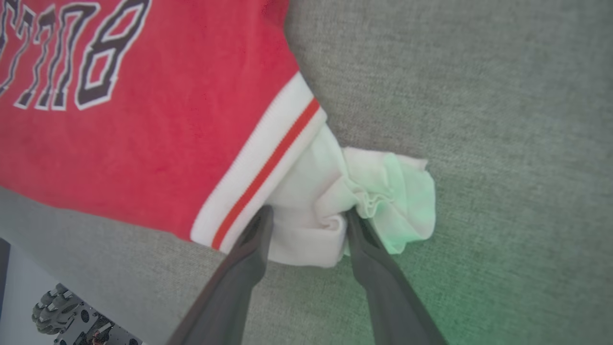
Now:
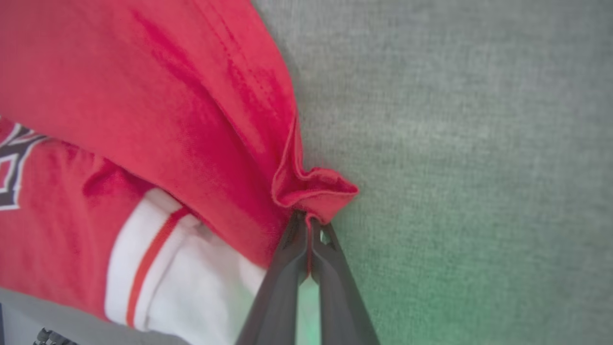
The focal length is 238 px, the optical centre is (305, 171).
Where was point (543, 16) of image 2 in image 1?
out of view
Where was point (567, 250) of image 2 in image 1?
out of view
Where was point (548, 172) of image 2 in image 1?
out of view
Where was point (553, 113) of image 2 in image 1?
out of view
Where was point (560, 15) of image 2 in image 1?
out of view
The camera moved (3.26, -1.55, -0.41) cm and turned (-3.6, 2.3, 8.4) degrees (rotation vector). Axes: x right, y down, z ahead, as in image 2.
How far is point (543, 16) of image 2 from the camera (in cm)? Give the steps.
In image 1: out of view, so can't triangulate
Depth by eye ≈ 7.4 cm
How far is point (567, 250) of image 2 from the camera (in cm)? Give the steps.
In image 1: out of view, so can't triangulate
Depth by eye ≈ 7.8 cm
